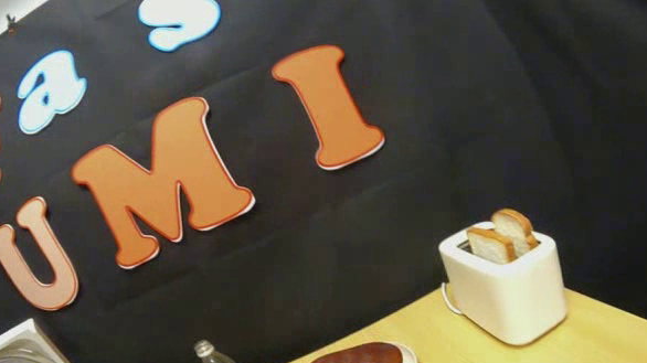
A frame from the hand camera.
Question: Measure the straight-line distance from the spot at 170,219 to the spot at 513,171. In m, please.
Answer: 0.827 m

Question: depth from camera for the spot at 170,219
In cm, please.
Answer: 70.9 cm

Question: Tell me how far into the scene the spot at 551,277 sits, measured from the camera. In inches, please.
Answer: 15.2 in

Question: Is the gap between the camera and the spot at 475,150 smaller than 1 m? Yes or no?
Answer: Yes

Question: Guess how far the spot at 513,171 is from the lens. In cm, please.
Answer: 80.2 cm

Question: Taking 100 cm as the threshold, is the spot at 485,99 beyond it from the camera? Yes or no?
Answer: No

